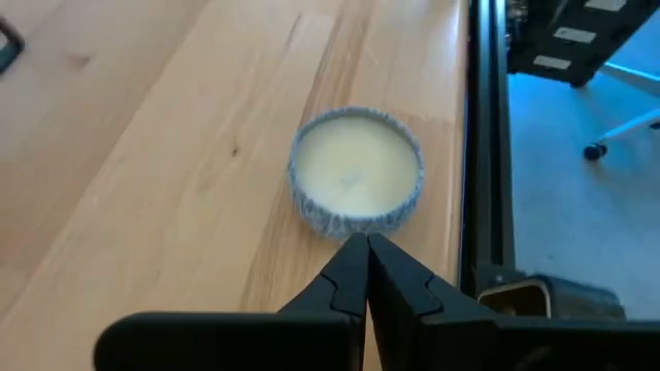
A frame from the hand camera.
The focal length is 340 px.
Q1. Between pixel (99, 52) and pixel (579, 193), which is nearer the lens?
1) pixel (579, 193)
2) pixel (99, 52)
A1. 2

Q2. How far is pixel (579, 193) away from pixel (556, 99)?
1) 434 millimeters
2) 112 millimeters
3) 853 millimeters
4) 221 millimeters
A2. 1

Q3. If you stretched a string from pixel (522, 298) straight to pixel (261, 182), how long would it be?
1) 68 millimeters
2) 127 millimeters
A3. 2

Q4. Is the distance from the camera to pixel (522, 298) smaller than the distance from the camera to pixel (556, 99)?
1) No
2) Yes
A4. 2

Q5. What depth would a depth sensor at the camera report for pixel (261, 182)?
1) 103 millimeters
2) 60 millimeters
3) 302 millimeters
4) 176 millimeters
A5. 4

